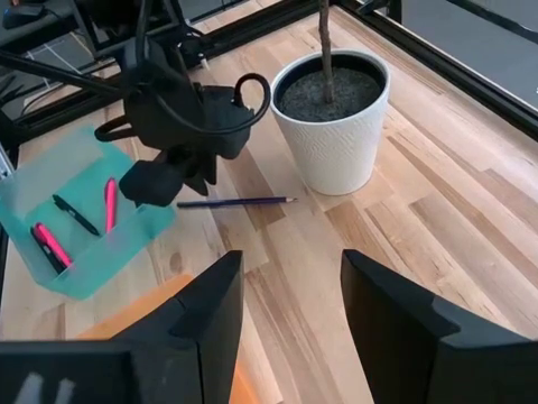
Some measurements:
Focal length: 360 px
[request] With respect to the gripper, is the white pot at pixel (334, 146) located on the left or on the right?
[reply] right
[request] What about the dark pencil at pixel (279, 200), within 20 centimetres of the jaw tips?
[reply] no
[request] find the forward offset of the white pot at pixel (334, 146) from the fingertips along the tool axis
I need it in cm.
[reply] 28.5 centimetres
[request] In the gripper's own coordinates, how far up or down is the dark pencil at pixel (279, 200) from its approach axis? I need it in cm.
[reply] 11.3 centimetres down
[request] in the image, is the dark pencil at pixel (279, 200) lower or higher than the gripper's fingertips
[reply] higher
